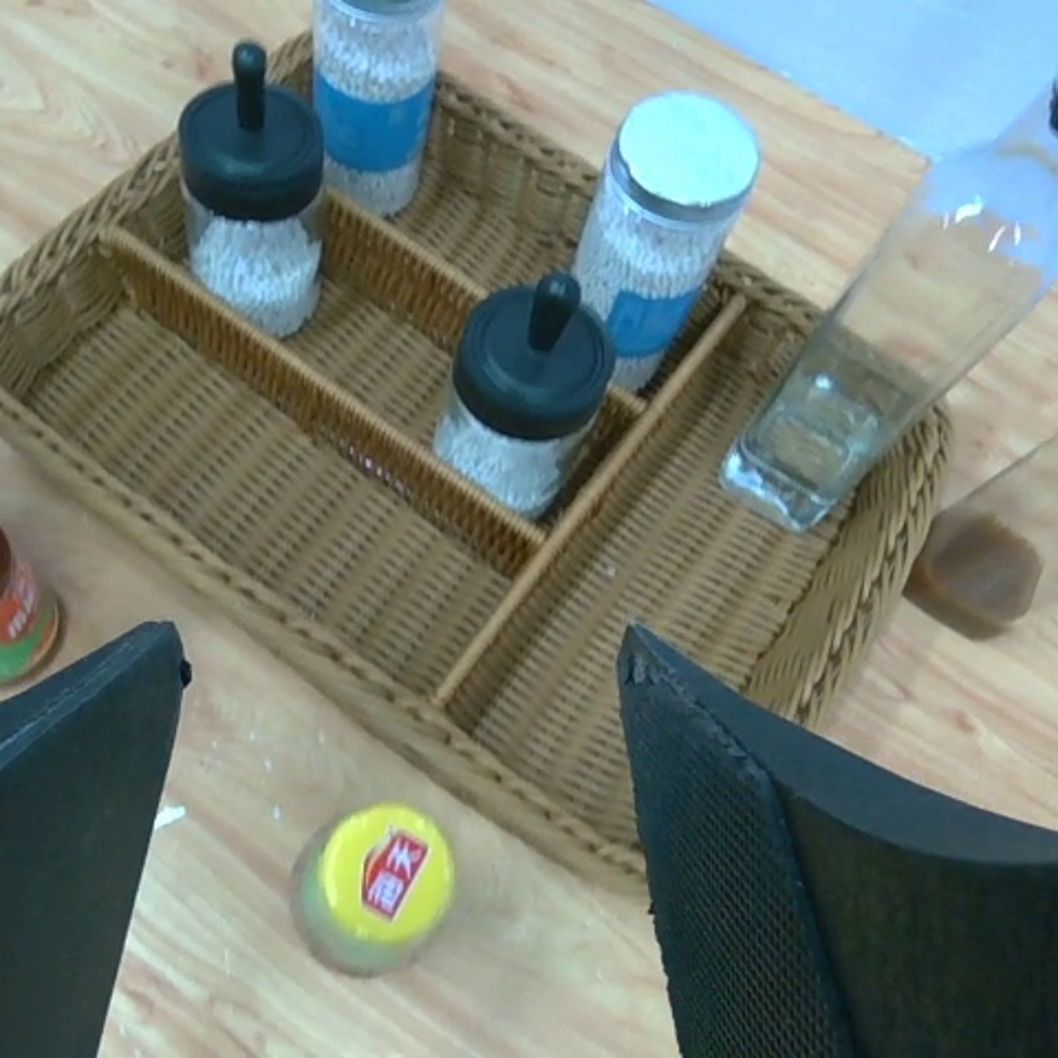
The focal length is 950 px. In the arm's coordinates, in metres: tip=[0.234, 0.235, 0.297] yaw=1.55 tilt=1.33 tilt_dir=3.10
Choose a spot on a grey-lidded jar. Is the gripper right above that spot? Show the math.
Grey-lidded jar: pixel (252, 144)
Going straight down, the gripper lands at: (349, 863)
Offset right in the image: about -0.055 m
Offset up in the image: about 0.269 m
Image right, in the arm's axes = (cos(yaw), sin(yaw)) = (cos(1.55), sin(1.55)) = (0.021, 1.000)
Image up, in the arm's axes = (-sin(yaw), cos(yaw)) = (-1.000, 0.021)
Move = offset right * image right + offset up * image up = -0.055 * (0.021, 1.000) + 0.269 * (-1.000, 0.021) = (-0.270, -0.049) m
Goal = tip + move = (0.234, 0.235) + (-0.270, -0.049) = (-0.036, 0.186) m
Length of the move = sqrt((-0.270)^2 + (-0.049)^2) = 0.274 m
Lined up (within 0.02 m)? 0.274 >= 0.02, so no
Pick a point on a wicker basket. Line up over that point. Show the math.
Wicker basket: pixel (232, 439)
Going straight down, the gripper lands at: (349, 863)
Offset right in the image: about -0.065 m
Offset up in the image: about 0.194 m
Image right, in the arm's axes = (cos(yaw), sin(yaw)) = (cos(1.55), sin(1.55)) = (0.021, 1.000)
Image up, in the arm's axes = (-sin(yaw), cos(yaw)) = (-1.000, 0.021)
Move = offset right * image right + offset up * image up = -0.065 * (0.021, 1.000) + 0.194 * (-1.000, 0.021) = (-0.195, -0.061) m
Goal = tip + move = (0.234, 0.235) + (-0.195, -0.061) = (0.039, 0.174) m
Length of the move = sqrt((-0.195)^2 + (-0.061)^2) = 0.204 m
Lined up before moving (within 0.02 m)? 0.204 >= 0.02, so no
